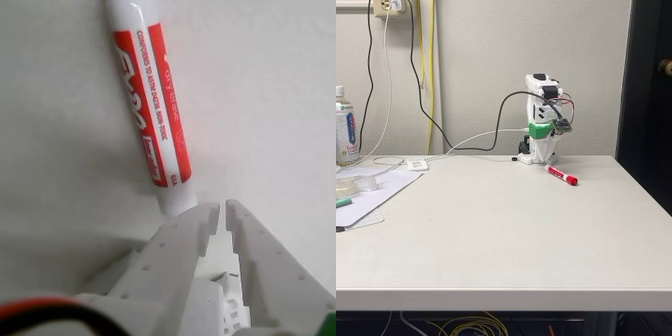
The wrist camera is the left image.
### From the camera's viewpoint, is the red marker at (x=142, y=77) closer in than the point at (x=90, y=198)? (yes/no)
Yes.

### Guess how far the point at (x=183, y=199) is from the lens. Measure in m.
Somewhere near 0.149 m.

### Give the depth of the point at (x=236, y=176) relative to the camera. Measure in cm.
Around 15.6 cm.

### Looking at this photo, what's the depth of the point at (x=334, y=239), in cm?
Approximately 17.0 cm.

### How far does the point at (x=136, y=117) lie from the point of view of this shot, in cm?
The depth is 13.3 cm.

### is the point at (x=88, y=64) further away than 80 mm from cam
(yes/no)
Yes.

